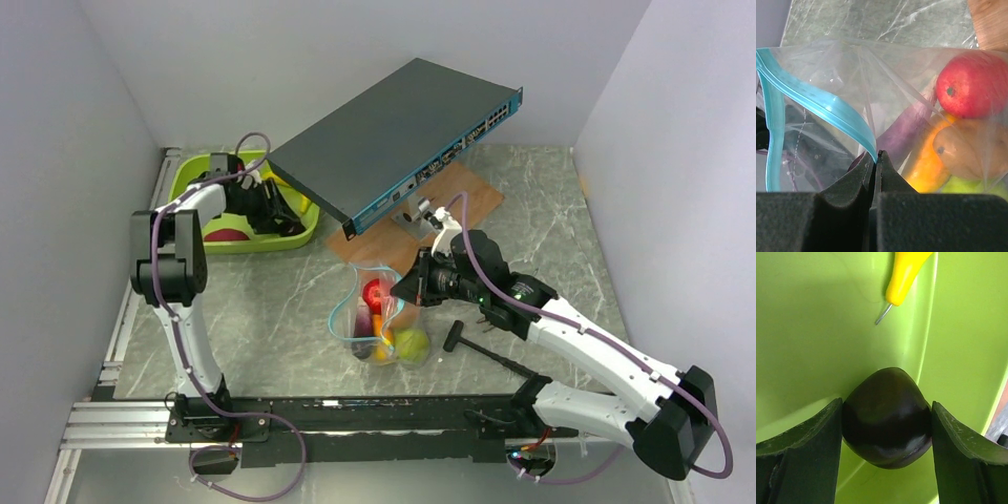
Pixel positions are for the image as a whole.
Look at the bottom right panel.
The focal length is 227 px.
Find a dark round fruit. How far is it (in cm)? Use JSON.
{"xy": [888, 428], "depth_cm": 12.5}
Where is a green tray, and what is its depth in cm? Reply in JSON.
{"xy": [783, 330], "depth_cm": 12.0}
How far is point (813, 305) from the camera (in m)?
0.125
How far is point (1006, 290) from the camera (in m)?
0.134
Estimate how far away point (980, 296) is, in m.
0.144
